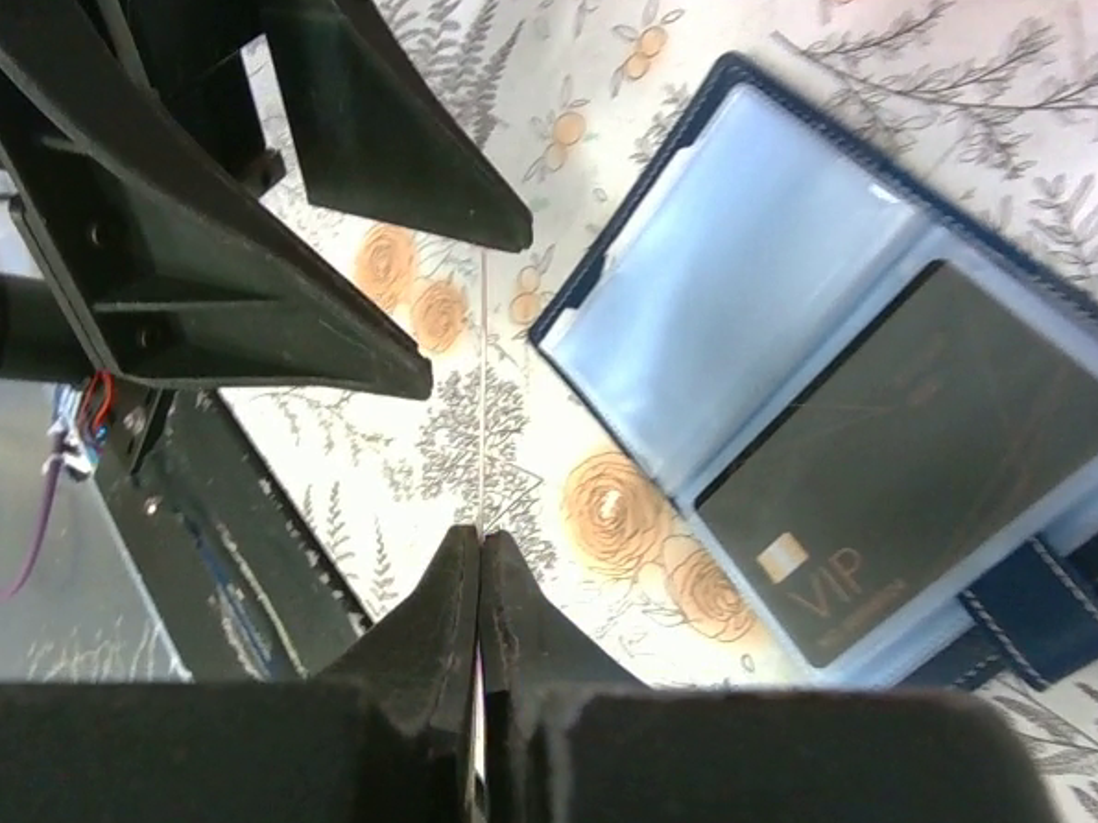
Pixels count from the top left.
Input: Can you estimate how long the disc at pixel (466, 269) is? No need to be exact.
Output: not in this picture
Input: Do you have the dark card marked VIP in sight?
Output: yes
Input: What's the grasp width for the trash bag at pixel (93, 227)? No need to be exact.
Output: trash bag not found
